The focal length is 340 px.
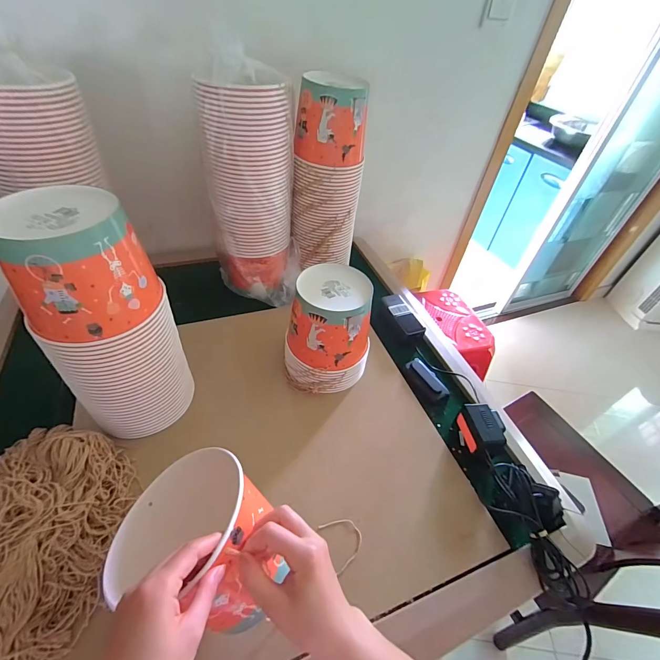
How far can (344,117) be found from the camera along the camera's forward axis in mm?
641

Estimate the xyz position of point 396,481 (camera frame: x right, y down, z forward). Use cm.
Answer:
(11.2, 25.2, 56.4)

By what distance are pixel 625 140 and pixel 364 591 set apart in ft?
7.449

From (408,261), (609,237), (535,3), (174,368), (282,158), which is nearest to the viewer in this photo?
(174,368)

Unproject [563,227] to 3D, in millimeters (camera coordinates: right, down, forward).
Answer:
(1298, -572, 1881)

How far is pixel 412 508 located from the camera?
1.761ft

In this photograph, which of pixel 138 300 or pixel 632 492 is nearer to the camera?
pixel 138 300

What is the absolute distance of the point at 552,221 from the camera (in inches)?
69.62

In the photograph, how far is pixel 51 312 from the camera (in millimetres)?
379

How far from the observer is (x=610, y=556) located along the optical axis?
2.628 ft

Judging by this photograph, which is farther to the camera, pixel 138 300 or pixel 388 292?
pixel 388 292

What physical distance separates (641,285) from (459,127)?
191.3cm

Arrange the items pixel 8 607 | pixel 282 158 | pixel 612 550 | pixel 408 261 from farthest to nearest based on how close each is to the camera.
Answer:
pixel 408 261
pixel 612 550
pixel 282 158
pixel 8 607

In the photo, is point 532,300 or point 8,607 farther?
point 532,300

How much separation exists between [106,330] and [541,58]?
4.418 ft

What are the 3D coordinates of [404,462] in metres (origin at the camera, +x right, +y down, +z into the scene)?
(0.129, 0.229, 0.583)

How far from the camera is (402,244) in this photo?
142.3 centimetres

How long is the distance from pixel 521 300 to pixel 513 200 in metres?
0.718

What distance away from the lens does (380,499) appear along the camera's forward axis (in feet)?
1.767

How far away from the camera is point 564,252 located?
216.0cm

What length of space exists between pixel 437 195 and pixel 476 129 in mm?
236

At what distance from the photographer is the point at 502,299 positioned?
2092 mm

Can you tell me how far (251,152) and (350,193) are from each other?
0.834ft
